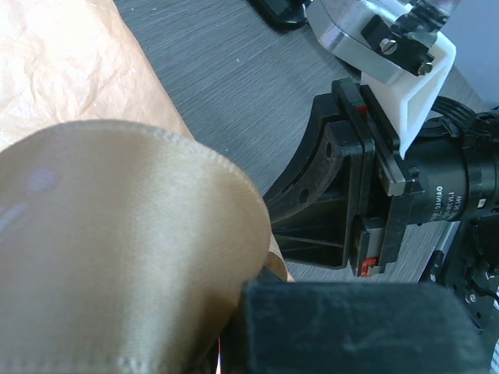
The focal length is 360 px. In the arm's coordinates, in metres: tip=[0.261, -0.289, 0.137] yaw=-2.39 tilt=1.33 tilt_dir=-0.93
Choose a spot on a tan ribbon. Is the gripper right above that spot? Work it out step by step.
Tan ribbon: at (52, 223)
Where the gripper would land: (142, 278)
Gap right in the picture ≈ -0.058 m
Gap up in the picture ≈ -0.031 m (measured in the arm's xy plane; from this camera angle, the point appears above the landing spot)
Picture right, in the arm's axes = (cos(yaw), sin(yaw)) = (cos(-2.39), sin(-2.39)) = (-0.731, -0.683)
Picture up, in the arm's axes = (-sin(yaw), cos(yaw)) = (0.683, -0.731)
Move = gap right * picture right + gap up * picture up = -0.058 * (-0.731, -0.683) + (-0.031) * (0.683, -0.731) = (0.021, 0.062) m
New position = tip + move = (0.261, -0.289) + (0.021, 0.062) = (0.282, -0.227) m
Distance to move = sqrt(0.021^2 + 0.062^2) = 0.065 m
Lined up (within 0.02 m)? 0.065 >= 0.02, so no
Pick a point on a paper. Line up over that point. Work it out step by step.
Paper: at (2, 59)
Where the gripper would land: (142, 278)
Gap right in the picture ≈ -0.099 m
Gap up in the picture ≈ 0.089 m
Picture right, in the arm's axes = (cos(yaw), sin(yaw)) = (cos(-2.39), sin(-2.39)) = (-0.731, -0.683)
Picture up, in the arm's axes = (-sin(yaw), cos(yaw)) = (0.683, -0.731)
Move = gap right * picture right + gap up * picture up = -0.099 * (-0.731, -0.683) + 0.089 * (0.683, -0.731) = (0.133, 0.003) m
New position = tip + move = (0.261, -0.289) + (0.133, 0.003) = (0.394, -0.286) m
Distance to move = sqrt(0.133^2 + 0.003^2) = 0.133 m
Lined up before moving (within 0.02 m)? 0.133 >= 0.02, so no
